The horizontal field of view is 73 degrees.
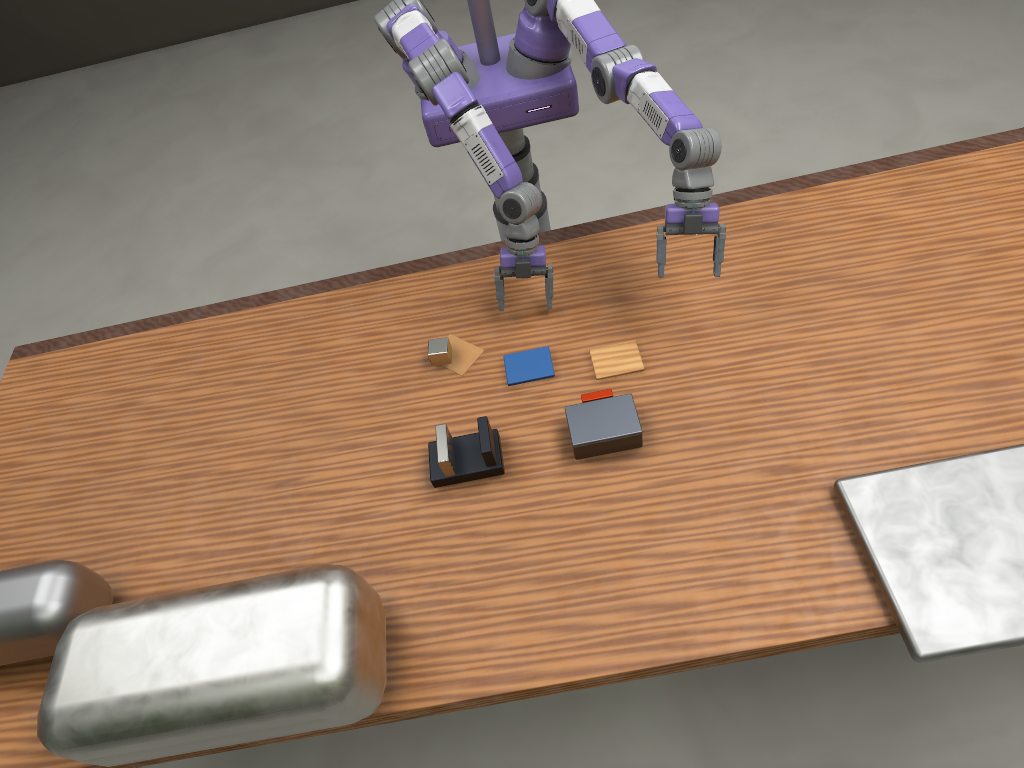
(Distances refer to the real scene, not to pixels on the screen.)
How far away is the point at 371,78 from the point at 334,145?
1.974ft

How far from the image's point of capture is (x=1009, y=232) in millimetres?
1451

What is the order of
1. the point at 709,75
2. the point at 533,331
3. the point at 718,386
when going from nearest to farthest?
the point at 718,386
the point at 533,331
the point at 709,75

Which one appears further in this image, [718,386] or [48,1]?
[48,1]

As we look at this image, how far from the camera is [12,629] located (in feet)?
3.725

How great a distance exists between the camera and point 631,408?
1.285 meters

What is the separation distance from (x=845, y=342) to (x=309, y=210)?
8.316 ft

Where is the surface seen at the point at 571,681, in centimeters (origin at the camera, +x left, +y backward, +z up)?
(-9.3, -107.7, -46.3)

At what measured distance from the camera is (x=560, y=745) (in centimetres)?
171.0

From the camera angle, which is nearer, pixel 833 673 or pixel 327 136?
pixel 833 673

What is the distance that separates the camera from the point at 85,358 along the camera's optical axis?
1.713m

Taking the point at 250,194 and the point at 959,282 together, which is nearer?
the point at 959,282

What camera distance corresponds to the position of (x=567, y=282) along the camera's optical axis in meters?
1.585

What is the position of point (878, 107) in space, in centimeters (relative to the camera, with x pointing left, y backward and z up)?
(-155.7, -293.8, 117.5)

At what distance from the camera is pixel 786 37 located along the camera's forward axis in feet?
11.039

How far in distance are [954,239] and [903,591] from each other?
0.826m

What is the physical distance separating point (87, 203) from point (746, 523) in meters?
3.701

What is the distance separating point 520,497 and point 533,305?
479 millimetres

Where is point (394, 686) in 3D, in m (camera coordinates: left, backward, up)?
(0.190, -1.117, -0.489)

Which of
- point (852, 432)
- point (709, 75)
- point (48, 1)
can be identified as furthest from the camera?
point (48, 1)

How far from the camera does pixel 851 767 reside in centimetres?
158.2

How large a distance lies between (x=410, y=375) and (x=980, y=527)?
1068 millimetres

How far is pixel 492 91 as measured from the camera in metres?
1.657
